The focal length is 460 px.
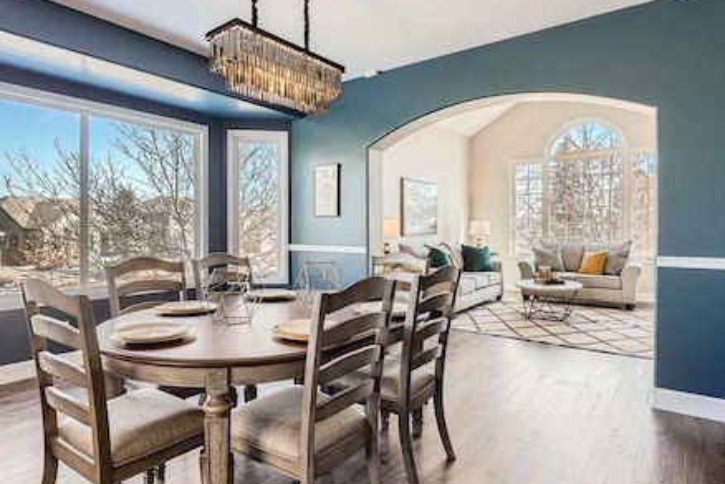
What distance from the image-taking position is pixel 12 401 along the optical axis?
9.60ft

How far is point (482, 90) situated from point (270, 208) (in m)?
2.53

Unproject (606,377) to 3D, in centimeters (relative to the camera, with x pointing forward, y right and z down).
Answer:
(383, 188, 104)

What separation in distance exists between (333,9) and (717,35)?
244 cm

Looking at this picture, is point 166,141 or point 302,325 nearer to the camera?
point 302,325

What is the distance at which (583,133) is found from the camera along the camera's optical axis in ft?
26.8

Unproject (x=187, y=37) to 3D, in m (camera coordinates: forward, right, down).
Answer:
(3.46, -1.40, -1.63)

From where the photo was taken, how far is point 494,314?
20.5 feet

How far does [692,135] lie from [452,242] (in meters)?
5.56

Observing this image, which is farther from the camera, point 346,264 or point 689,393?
point 346,264

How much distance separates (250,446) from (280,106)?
353 centimetres

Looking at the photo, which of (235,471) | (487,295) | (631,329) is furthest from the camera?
(487,295)

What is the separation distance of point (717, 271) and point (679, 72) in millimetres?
1304

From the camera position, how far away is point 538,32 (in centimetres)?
362

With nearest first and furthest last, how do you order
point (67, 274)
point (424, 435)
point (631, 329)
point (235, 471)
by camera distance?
point (235, 471)
point (424, 435)
point (67, 274)
point (631, 329)

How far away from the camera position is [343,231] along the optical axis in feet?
15.7

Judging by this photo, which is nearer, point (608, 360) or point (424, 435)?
point (424, 435)

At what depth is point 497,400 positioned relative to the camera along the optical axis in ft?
10.8

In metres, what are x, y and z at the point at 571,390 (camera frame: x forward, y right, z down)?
(3.51, 1.48, 1.06)

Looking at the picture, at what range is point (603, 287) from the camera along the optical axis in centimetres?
677

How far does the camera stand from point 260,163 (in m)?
5.05

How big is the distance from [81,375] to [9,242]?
8.95 feet

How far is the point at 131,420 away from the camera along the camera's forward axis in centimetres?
164
